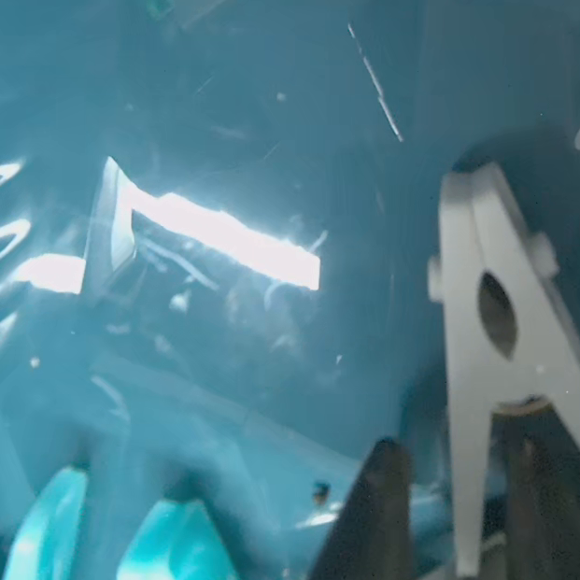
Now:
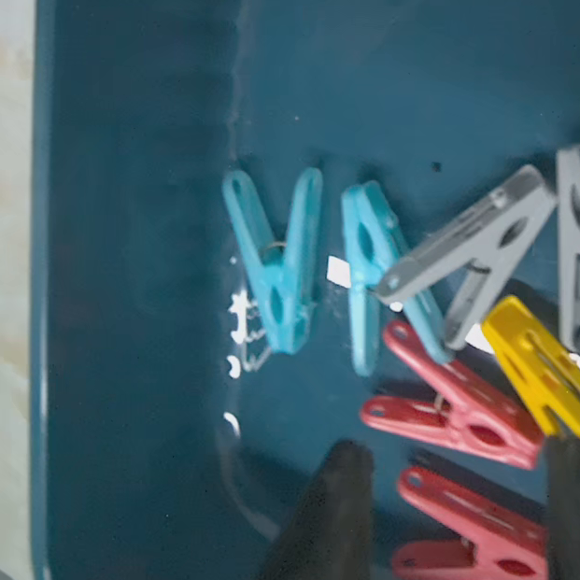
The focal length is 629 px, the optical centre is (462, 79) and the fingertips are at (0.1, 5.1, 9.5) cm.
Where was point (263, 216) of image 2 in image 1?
out of view
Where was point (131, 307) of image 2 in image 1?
out of view
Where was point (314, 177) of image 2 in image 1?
[67, 489]
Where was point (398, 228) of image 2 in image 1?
out of view
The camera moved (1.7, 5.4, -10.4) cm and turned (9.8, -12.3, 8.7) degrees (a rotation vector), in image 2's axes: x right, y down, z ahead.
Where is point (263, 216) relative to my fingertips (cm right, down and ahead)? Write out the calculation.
Same point in image 1: out of view, so can't triangulate
Depth ~ 20.3 cm
Right of the camera ~ -6.4 cm
Down from the camera ~ 4.1 cm
From the fingertips = (right, down, depth) - fingertips = (-6.4, 4.1, 20.3) - (0.1, 5.1, 9.5) = (-6.5, -1.0, 10.8) cm
Would closing now pinch that exact spot? no
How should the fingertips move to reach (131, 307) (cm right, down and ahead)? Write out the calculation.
Same point in image 1: out of view, so can't triangulate
Depth ~ 17.7 cm
Right of the camera ~ -9.3 cm
Down from the camera ~ 6.0 cm
From the fingertips = (right, down, depth) - fingertips = (-9.3, 6.0, 17.7) - (0.1, 5.1, 9.5) = (-9.4, 0.9, 8.2) cm
Would closing now pinch that exact spot? no
